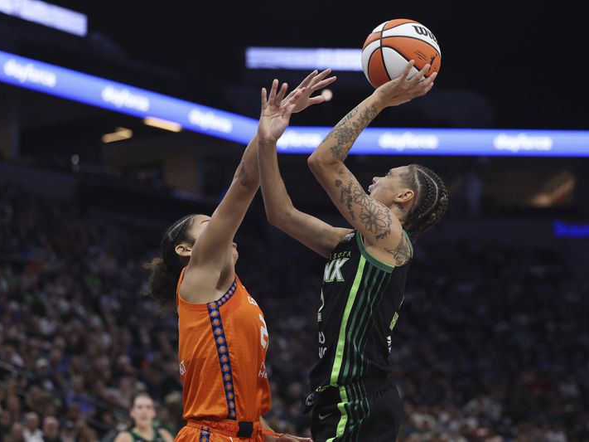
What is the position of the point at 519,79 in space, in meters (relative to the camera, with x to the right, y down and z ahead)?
(7.68, -4.83, 29.68)

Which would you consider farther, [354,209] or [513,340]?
[513,340]

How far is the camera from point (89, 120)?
24.6m

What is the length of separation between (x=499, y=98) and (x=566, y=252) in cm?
561

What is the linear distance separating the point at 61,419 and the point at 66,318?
396 centimetres

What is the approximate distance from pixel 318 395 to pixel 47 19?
19.7 metres

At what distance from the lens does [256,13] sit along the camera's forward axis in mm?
27210

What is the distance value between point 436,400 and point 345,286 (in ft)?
50.1

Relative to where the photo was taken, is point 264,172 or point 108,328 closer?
point 264,172

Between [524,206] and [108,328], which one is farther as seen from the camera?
[524,206]

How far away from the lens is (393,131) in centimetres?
2538

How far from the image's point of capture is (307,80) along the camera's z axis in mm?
3801

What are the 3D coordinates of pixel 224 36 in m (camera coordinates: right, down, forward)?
(-2.26, -6.00, 28.31)

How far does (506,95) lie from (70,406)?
2168cm

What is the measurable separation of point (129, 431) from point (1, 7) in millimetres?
15746

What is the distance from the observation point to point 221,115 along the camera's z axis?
23729 mm

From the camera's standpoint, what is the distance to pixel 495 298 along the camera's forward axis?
80.3 ft

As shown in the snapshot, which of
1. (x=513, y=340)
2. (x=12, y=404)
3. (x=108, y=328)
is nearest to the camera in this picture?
(x=12, y=404)

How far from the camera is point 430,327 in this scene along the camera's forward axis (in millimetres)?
22638

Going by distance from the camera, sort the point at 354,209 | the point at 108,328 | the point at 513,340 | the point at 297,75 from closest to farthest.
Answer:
the point at 354,209 → the point at 108,328 → the point at 513,340 → the point at 297,75

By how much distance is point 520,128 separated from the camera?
25.9 metres

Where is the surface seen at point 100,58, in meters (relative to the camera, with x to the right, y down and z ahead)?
(-4.68, -3.92, 21.09)

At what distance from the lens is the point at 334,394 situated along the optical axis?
3.53 meters
